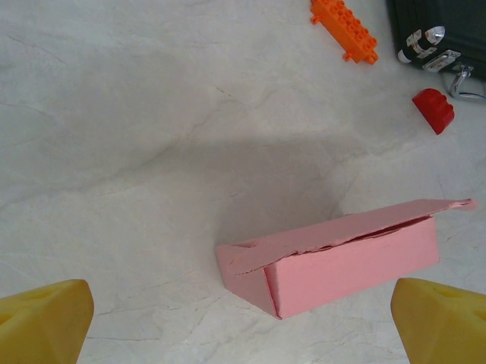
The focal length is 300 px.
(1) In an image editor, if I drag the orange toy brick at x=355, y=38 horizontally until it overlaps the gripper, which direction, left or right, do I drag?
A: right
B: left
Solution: B
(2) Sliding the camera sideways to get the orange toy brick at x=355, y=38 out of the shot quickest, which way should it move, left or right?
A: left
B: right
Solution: A
